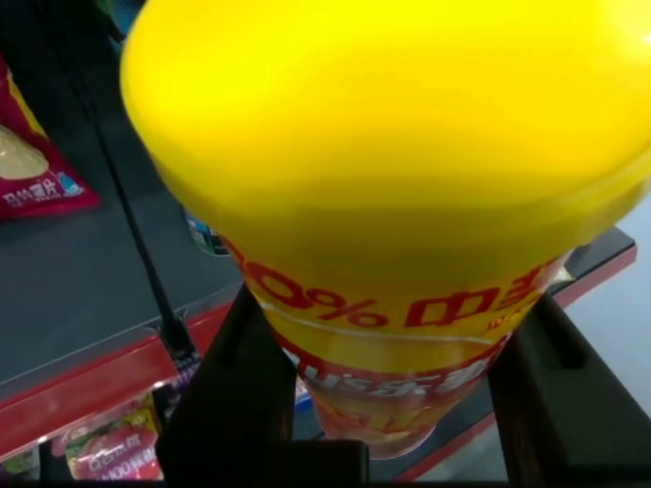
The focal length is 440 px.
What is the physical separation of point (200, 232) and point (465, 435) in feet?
3.18

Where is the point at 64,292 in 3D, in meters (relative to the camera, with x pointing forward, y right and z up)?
(0.336, -0.192, -0.036)

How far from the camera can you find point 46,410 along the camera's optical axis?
0.28 meters

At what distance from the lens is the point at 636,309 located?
1.43m

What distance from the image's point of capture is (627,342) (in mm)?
1347

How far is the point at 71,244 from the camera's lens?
370mm

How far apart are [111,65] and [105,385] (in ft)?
1.12

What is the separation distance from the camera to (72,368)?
0.29 metres

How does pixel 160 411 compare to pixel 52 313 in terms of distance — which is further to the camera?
pixel 160 411

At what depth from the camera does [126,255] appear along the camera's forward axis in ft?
1.18

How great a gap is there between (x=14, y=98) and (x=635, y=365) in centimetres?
161.3

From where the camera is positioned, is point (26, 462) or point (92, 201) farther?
point (26, 462)

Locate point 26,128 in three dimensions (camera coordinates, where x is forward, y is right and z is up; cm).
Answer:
(38.6, -25.1, 9.7)

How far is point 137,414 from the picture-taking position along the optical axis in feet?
2.08

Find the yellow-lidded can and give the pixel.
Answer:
(407, 122)

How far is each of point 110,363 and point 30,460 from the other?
18.91 inches

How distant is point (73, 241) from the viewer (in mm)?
371
